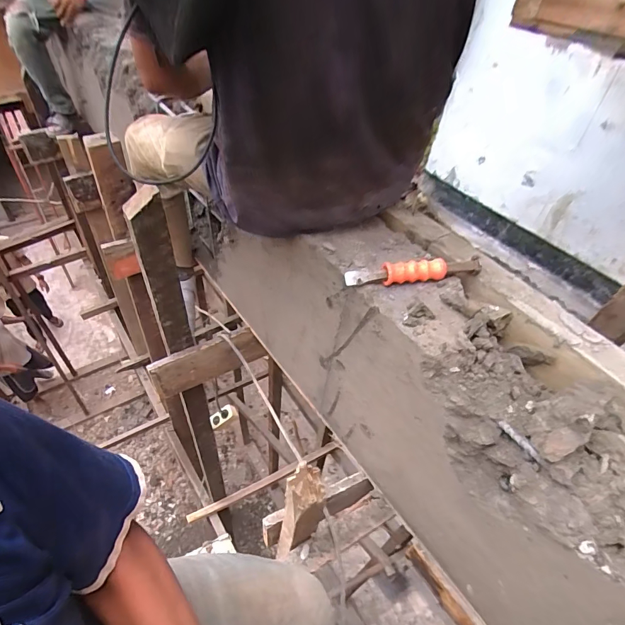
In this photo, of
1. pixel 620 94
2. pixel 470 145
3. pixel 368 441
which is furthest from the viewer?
pixel 470 145

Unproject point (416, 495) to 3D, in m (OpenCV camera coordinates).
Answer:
(0.186, 0.337, 0.712)

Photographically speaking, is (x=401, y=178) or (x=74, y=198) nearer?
(x=401, y=178)

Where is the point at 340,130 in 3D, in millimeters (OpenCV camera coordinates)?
(30, -233, 571)

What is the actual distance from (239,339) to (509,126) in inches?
42.34

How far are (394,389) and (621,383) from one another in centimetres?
27.2

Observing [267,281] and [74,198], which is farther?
[74,198]

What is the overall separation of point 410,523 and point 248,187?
67.0 centimetres

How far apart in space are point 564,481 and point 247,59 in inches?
23.54

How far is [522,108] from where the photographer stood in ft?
4.52

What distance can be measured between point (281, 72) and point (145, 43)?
225 millimetres

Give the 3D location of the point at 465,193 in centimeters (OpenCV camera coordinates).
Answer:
(53.5, -41.1, 160.8)

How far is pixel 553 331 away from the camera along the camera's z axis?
592 millimetres

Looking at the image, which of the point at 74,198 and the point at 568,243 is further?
the point at 74,198

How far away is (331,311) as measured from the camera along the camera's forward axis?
2.344 feet

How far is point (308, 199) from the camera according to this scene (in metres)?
0.66

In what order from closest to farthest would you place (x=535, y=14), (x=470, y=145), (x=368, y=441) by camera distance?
(x=535, y=14) < (x=368, y=441) < (x=470, y=145)

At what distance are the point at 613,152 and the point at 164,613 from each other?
1.44 metres

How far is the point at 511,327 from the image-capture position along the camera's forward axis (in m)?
0.63

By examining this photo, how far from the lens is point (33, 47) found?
5.724 feet

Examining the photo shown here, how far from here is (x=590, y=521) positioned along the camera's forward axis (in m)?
0.46

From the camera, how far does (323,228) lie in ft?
2.37

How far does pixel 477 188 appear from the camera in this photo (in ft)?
5.14
